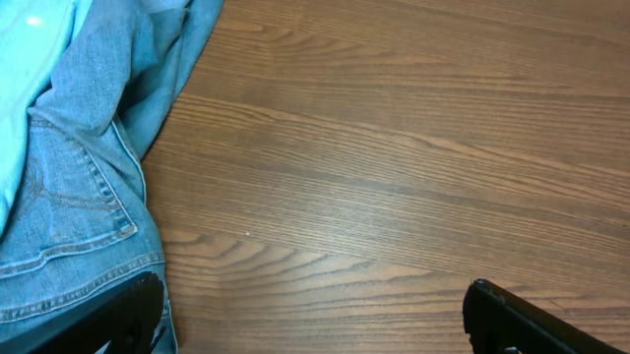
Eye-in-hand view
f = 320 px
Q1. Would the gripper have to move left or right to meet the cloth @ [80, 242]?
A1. left

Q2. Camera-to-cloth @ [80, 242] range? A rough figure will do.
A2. 284 mm

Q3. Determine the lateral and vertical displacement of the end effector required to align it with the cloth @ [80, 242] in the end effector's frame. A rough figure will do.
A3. left: 211 mm / down: 105 mm

